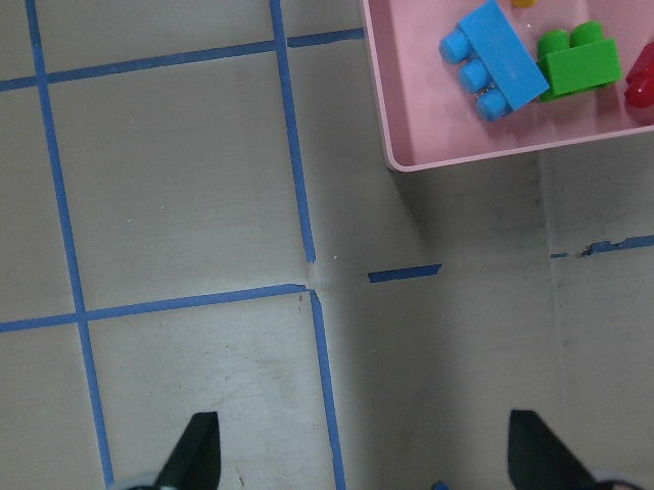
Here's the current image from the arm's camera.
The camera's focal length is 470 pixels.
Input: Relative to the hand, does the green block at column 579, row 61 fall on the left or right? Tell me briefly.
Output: For the green block at column 579, row 61, it's right.
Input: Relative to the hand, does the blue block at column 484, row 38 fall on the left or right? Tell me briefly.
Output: For the blue block at column 484, row 38, it's right.
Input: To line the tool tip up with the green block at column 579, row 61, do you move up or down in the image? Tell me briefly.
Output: Up from the camera's view.
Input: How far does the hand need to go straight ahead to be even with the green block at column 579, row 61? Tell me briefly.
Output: 29.3 centimeters or so.
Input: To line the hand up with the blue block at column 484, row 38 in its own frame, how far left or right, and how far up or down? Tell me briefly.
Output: You'd move 12.5 centimeters to the right and 21.4 centimeters up.
